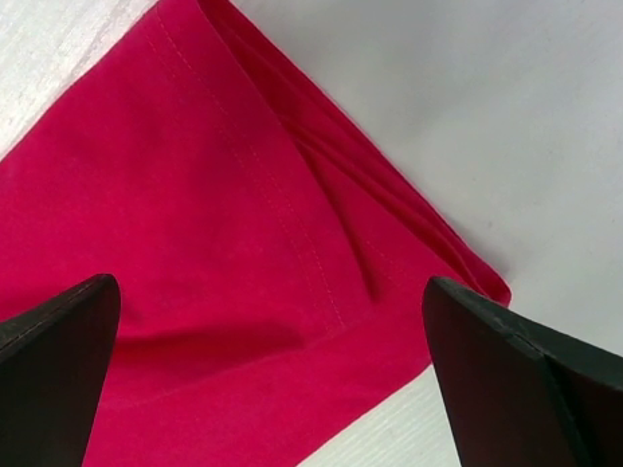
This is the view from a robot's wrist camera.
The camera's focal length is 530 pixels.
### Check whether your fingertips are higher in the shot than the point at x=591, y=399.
yes

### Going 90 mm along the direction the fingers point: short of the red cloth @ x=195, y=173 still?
no

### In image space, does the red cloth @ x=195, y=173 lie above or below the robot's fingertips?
above

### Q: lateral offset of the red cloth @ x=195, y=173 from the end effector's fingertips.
25 mm to the left

